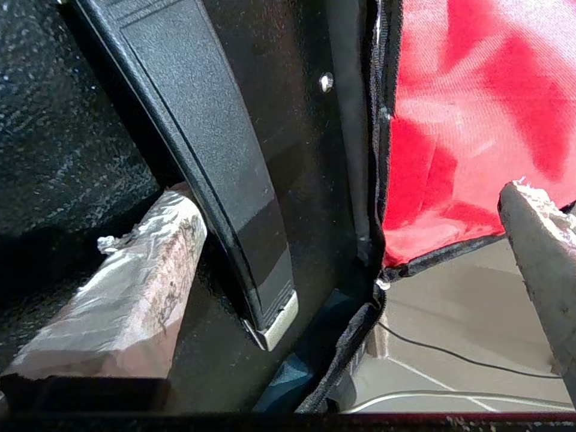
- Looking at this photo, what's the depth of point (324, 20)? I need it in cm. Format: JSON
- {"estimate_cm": 16.9}
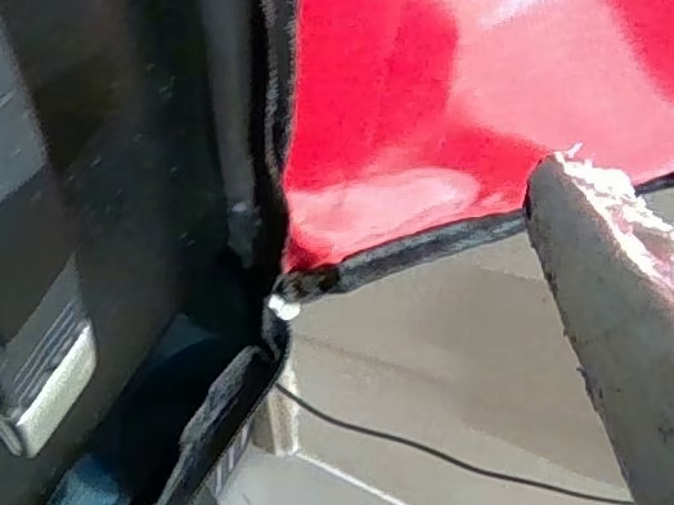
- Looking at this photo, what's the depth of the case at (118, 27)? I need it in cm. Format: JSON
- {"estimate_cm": 15.7}
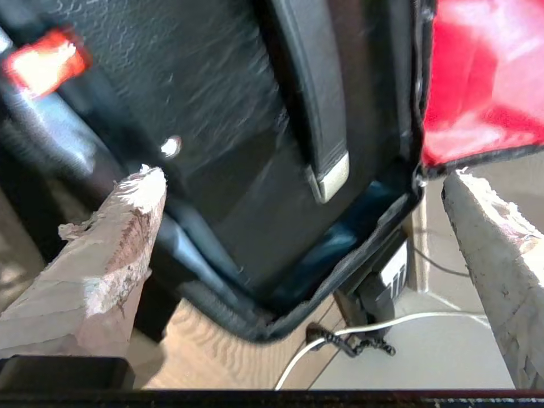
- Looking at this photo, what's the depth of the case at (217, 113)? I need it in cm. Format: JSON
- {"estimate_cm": 16.9}
